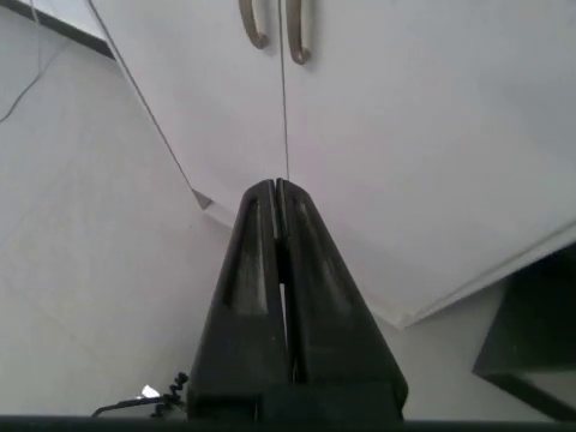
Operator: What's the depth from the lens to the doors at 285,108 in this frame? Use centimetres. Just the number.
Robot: 42.4
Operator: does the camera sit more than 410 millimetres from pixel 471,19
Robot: No
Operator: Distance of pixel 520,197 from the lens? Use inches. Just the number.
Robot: 13.8
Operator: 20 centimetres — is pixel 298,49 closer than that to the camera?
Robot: No
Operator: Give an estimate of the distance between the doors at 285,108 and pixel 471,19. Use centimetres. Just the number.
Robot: 21.4
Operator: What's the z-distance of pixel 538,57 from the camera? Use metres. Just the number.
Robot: 0.241
